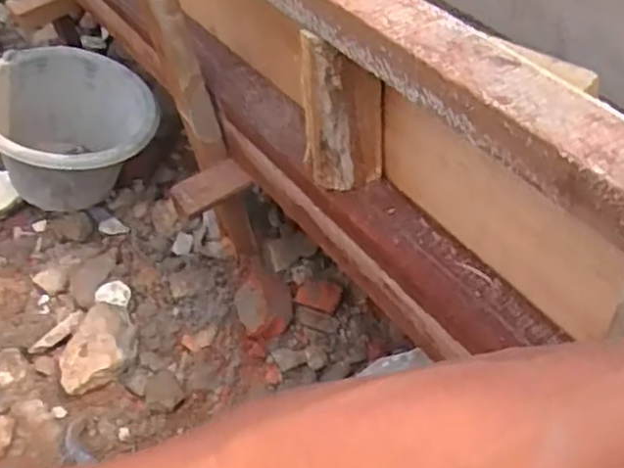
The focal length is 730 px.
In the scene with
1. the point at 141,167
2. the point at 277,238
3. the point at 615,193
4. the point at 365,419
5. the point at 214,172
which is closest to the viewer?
the point at 365,419

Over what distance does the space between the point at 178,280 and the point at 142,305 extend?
62 mm

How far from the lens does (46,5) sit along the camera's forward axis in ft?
4.392

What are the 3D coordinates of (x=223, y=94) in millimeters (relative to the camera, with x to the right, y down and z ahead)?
(-101, -160, 844)

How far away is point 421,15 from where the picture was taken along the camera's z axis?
1.778 ft

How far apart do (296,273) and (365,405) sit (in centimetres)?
75.6

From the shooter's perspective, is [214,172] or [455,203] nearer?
[455,203]

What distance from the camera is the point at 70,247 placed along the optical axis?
42.90 inches

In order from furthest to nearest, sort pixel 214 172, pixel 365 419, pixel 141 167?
pixel 141 167, pixel 214 172, pixel 365 419

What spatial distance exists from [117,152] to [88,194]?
116mm

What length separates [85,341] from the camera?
940 mm

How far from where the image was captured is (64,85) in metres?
1.126

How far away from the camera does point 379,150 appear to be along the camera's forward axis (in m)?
0.696

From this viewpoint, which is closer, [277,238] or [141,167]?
[277,238]

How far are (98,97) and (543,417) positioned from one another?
1.047 metres

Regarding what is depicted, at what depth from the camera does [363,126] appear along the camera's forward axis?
2.170 feet

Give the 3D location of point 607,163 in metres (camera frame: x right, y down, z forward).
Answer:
(0.168, -0.040, 0.422)

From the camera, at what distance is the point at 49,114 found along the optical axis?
3.751 feet

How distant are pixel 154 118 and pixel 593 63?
60.5cm

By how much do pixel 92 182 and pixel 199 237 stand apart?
0.171 meters

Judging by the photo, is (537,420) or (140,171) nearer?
(537,420)

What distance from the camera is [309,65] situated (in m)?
0.619

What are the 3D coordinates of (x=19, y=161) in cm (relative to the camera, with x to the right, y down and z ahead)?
(-40.1, -10.0, 99.7)
